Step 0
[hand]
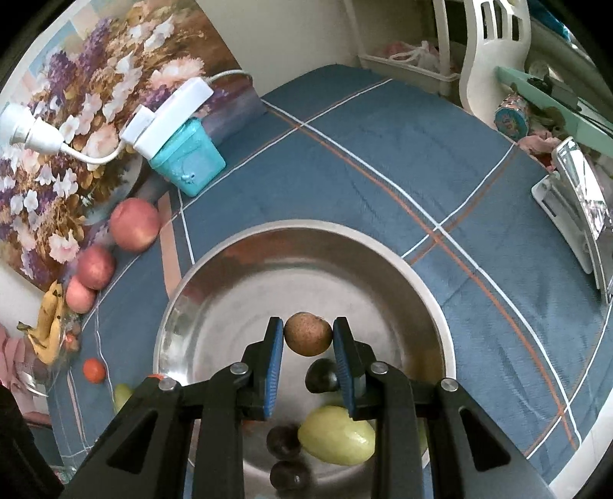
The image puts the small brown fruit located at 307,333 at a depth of 12 centimeters.
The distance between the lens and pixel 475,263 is 15 centimeters.
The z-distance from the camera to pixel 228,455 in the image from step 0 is 4 centimeters.
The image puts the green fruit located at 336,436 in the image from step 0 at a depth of 11 centimeters.
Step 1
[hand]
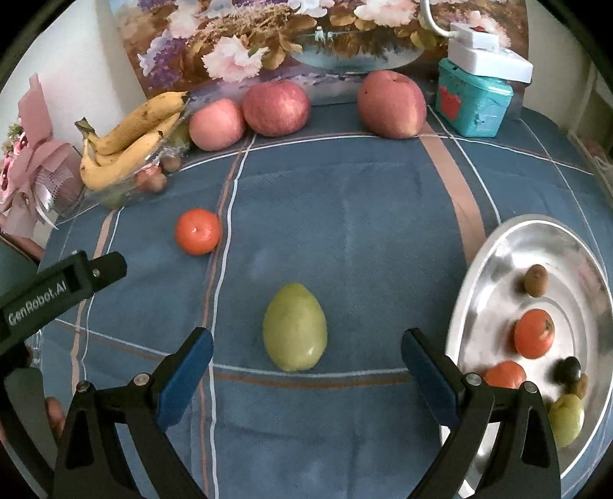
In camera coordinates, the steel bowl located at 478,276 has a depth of 11 centimeters.
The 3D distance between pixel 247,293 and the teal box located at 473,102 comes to 29 centimeters.
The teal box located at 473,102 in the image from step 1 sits 15 centimeters from the camera.
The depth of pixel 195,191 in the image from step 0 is 27 centimeters.
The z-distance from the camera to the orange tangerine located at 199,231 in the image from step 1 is 17 centimeters.
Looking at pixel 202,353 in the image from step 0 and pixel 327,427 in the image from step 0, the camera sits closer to pixel 327,427 in the image from step 0.
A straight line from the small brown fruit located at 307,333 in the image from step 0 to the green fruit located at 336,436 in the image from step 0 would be 6 centimeters long.
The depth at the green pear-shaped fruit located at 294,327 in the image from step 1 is 12 centimeters.
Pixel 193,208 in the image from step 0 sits 26 centimeters from the camera.
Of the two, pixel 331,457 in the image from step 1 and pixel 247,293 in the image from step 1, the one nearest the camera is pixel 331,457 in the image from step 1.
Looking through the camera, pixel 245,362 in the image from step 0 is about 8 centimeters away.
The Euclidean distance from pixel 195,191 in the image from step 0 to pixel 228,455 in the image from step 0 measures 30 centimeters.
